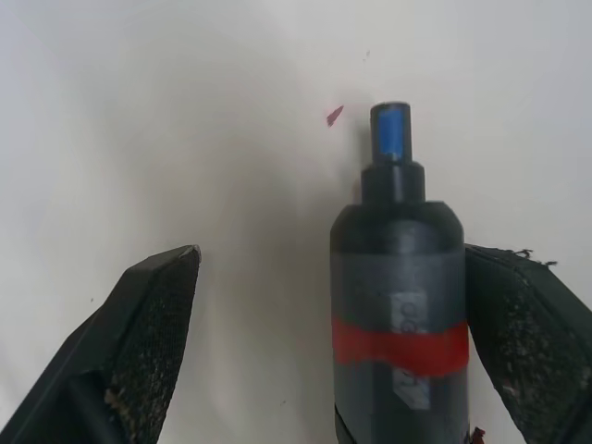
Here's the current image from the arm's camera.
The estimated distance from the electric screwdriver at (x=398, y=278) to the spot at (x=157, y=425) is 2.3 inches.
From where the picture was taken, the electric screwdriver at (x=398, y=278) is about 3.1 inches away.
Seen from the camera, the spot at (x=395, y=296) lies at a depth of 3.1 inches.
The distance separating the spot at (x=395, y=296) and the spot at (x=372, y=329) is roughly 0.4 inches.
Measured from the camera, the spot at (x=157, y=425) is 2.8 inches away.
